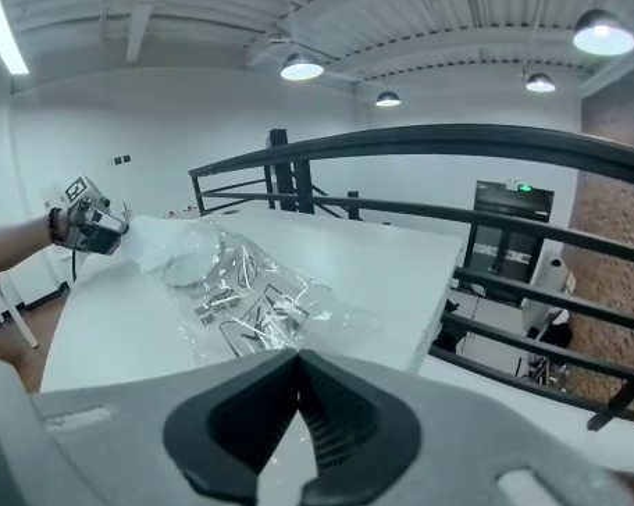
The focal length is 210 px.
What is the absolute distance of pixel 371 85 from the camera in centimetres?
494.4

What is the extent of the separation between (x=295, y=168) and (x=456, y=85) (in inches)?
226.89

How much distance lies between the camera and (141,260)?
0.312 metres

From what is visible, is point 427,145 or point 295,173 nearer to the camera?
point 427,145

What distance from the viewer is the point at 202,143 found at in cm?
284.0

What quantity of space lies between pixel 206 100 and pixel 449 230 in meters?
6.129

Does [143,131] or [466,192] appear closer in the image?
[143,131]

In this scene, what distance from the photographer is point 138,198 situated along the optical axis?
2372 mm

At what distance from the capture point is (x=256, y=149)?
3.534 meters

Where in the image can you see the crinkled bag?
[250, 299]

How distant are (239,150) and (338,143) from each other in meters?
3.324

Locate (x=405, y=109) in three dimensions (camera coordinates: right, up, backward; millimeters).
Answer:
(2423, 3817, -4781)

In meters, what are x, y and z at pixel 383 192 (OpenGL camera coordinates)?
(1.870, 1.686, -5.689)

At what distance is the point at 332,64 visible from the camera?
377.4 cm

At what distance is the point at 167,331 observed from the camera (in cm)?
19.8

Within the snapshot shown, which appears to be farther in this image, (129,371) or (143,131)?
(143,131)

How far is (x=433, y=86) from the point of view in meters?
4.081

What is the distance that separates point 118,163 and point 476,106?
7.044 metres
